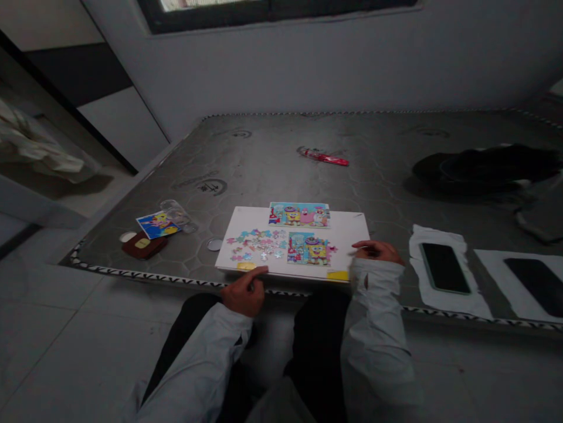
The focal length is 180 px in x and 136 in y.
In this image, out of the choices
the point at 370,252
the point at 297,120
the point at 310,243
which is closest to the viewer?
the point at 370,252

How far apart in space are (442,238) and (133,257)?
3.063 feet

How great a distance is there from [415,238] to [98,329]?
4.573 feet

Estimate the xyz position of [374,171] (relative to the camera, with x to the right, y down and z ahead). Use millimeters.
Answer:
(387, -220, 835)

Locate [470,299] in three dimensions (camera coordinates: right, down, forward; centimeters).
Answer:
(44.9, 28.0, 49.1)

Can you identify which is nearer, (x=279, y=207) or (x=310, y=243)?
(x=310, y=243)

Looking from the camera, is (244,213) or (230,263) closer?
(230,263)

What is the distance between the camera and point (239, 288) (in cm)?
32.5

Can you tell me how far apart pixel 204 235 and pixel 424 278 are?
63.4cm

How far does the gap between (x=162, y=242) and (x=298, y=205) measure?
1.480 ft

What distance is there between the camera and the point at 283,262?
1.322ft

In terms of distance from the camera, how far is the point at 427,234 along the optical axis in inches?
23.78

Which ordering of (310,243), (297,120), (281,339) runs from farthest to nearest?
1. (297,120)
2. (281,339)
3. (310,243)

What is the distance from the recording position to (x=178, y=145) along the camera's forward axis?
1.00 m

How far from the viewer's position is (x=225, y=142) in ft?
3.32

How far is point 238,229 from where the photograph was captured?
452 millimetres

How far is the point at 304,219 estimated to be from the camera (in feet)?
1.57

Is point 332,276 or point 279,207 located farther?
point 279,207

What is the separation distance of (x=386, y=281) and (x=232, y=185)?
64.8cm

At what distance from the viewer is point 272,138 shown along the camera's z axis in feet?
3.45

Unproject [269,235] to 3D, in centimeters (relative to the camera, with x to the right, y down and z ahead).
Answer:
(-3.3, 7.9, 44.3)

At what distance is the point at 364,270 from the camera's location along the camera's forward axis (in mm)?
329

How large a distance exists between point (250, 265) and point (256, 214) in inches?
6.86
